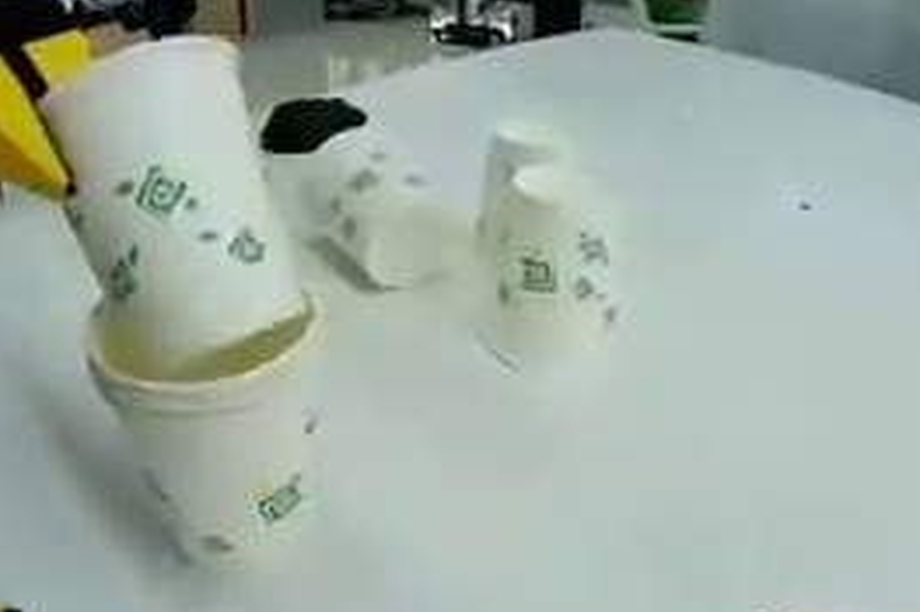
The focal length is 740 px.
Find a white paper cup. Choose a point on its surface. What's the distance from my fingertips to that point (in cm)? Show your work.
Where the fingertips would meet: pixel (450, 568), depth ≈ 12.8 cm
White paper cup: pixel (169, 208), depth ≈ 18.7 cm
Forward = object depth - fingertip depth = 18.7 - 12.8 = 5.9 cm
Right of the fingertips ≈ -6.9 cm
Down from the fingertips ≈ -7.1 cm
Total distance = √(forward² + right² + down²) = √(5.9² + (-6.9)² + (-7.1)²) = 11.5 cm
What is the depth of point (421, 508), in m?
0.27
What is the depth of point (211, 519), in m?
0.23
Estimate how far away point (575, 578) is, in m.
0.24
